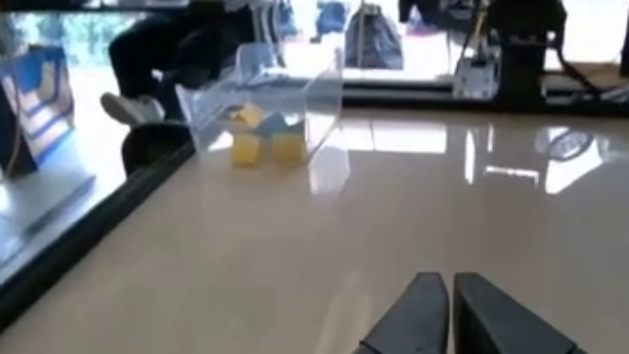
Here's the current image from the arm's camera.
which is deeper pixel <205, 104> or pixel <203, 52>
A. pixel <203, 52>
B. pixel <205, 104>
A. pixel <203, 52>
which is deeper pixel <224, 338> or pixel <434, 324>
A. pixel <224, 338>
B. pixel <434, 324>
A. pixel <224, 338>
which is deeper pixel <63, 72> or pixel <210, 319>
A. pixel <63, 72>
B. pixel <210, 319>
A. pixel <63, 72>
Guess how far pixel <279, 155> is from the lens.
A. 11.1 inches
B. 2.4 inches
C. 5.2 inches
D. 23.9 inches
D. 23.9 inches
